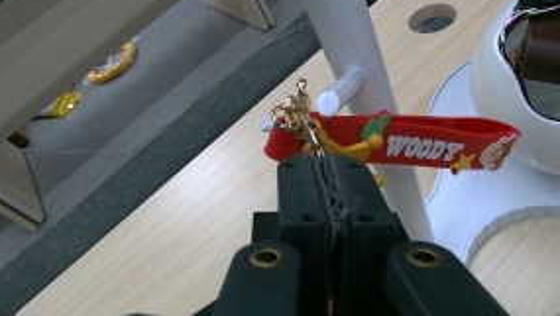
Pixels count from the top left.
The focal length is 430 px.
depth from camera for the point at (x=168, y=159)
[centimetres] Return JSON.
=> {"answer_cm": 160.6}
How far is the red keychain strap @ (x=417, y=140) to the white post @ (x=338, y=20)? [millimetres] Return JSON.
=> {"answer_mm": 52}
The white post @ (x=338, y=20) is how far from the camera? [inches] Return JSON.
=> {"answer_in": 5.5}
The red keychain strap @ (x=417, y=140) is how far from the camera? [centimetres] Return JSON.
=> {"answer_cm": 15.6}
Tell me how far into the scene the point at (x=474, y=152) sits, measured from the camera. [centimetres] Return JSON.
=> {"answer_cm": 16.2}
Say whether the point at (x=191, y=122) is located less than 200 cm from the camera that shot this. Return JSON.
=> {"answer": true}
